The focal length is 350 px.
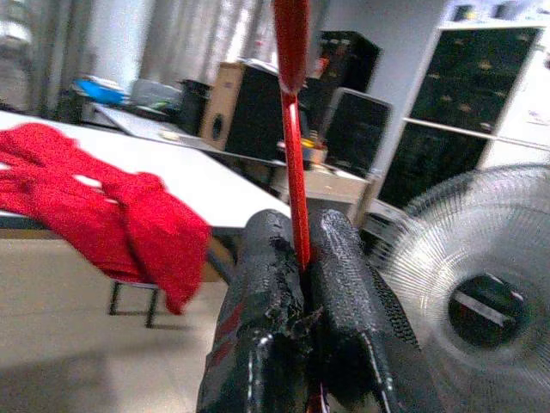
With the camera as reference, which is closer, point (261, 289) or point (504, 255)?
point (261, 289)

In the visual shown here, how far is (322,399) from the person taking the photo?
0.062 metres

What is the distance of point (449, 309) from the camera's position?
498 mm

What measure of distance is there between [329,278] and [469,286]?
50.4 cm

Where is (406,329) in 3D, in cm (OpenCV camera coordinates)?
(2.3, 2.2, 6.0)

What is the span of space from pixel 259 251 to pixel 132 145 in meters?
0.909

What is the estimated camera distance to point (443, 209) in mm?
544

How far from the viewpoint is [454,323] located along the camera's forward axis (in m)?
0.485

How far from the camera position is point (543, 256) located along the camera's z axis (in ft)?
1.410

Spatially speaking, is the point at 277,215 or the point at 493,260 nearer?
the point at 277,215

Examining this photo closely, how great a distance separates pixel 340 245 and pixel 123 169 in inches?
27.24

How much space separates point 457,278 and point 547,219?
0.443 feet

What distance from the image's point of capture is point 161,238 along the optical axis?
46.5cm

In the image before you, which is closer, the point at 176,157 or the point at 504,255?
the point at 504,255

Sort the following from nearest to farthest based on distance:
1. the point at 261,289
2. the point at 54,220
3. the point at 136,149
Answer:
the point at 261,289 < the point at 54,220 < the point at 136,149

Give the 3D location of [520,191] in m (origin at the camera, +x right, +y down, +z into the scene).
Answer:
(0.330, -0.014, 0.465)

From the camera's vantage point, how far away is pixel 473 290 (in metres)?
0.477

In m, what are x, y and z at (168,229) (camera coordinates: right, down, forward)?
(-0.146, 0.038, 0.471)

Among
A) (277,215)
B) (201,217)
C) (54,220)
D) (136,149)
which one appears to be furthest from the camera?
(136,149)

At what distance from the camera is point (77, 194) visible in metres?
0.440

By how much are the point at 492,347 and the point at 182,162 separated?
739 millimetres

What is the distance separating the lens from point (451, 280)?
0.506 meters

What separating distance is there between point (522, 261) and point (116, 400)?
98.9 centimetres
